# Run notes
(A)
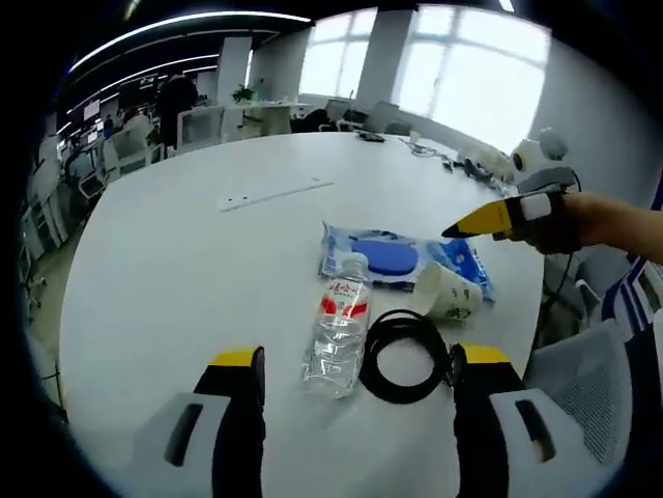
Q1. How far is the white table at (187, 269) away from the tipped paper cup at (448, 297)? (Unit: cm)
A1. 36.7

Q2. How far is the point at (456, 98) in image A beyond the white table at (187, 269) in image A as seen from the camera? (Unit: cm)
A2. 148.0

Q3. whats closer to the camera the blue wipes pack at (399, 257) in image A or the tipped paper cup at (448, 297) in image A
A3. tipped paper cup

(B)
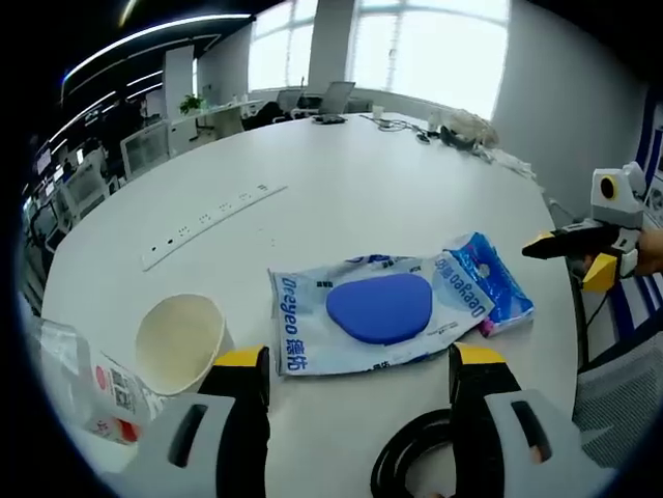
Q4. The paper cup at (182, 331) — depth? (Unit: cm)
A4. 11.2

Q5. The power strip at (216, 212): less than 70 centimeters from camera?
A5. Yep.

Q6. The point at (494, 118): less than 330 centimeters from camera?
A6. Yep.

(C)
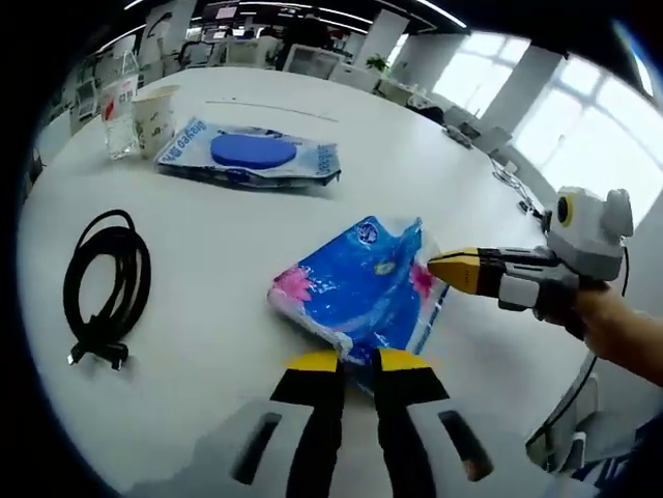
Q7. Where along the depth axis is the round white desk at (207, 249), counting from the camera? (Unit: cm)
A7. 13.8

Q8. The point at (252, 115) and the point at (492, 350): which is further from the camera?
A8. point at (252, 115)

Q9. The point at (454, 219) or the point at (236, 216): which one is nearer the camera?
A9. point at (236, 216)

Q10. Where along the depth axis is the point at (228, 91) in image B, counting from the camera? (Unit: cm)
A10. 314.2

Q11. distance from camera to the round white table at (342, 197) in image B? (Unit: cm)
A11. 36.9

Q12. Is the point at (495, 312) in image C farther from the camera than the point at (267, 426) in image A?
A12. Yep.

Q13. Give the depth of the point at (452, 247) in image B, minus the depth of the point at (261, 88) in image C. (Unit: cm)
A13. -12.5

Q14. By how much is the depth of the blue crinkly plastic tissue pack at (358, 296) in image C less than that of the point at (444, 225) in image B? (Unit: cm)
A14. 20.6

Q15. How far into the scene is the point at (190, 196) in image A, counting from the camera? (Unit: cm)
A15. 40.1

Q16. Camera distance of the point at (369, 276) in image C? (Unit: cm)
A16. 15.1

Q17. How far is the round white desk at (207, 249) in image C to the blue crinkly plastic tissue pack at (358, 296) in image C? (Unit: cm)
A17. 11.6

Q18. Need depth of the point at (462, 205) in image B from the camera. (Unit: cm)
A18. 40.7

